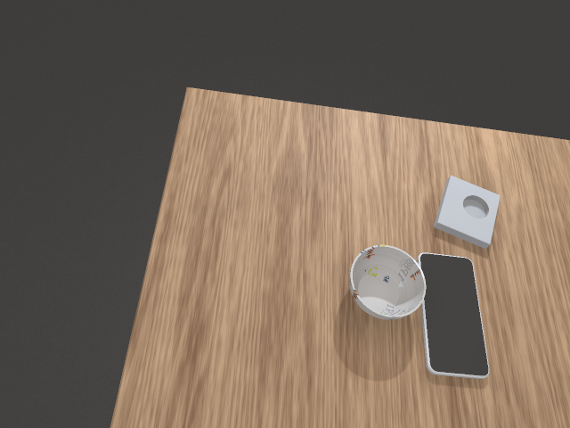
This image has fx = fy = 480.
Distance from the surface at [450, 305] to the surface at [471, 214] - 6 inches
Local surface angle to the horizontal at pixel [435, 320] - 0 deg
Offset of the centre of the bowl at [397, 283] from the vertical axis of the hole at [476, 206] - 7 inches
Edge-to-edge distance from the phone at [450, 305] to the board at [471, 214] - 1 inch
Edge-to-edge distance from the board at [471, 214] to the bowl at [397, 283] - 3 inches
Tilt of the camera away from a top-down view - 31 deg
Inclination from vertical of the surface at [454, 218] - 90 deg
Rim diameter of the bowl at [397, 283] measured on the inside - 3 inches
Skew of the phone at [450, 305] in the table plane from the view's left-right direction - 87 deg
